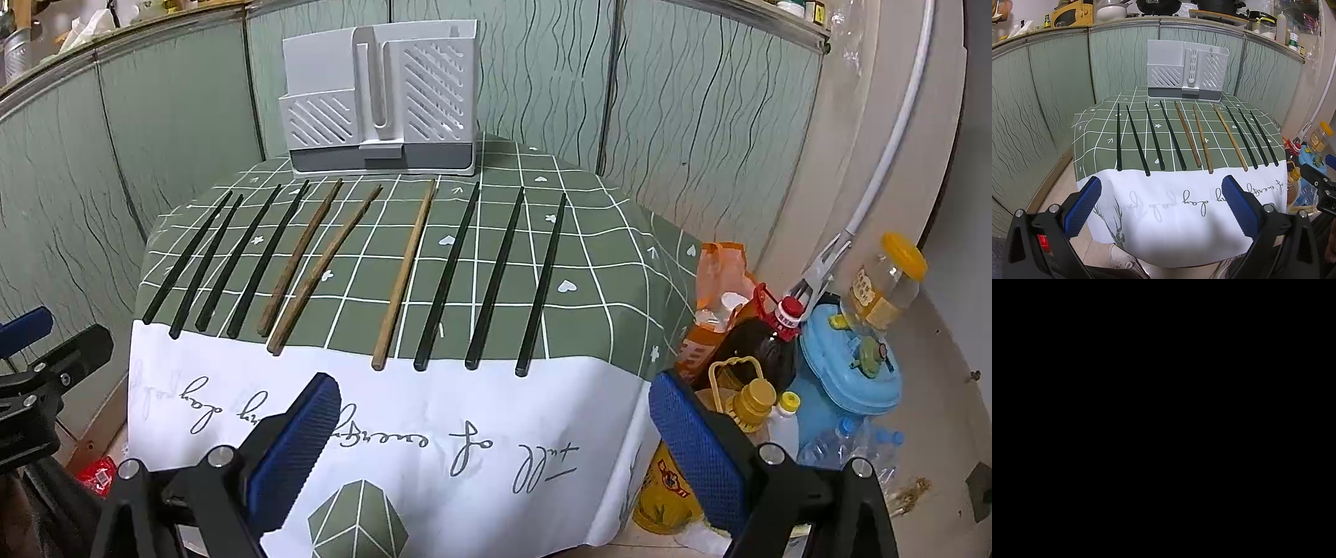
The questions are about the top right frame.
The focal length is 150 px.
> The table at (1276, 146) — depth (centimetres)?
29.1 centimetres.
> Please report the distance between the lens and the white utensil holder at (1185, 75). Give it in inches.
15.6 inches.
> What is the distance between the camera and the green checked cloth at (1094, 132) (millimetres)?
289 millimetres.
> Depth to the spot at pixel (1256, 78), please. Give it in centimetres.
63.6 centimetres.
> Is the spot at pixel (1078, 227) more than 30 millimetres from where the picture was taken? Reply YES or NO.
YES.
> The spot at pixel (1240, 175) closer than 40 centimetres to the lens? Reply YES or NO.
YES.
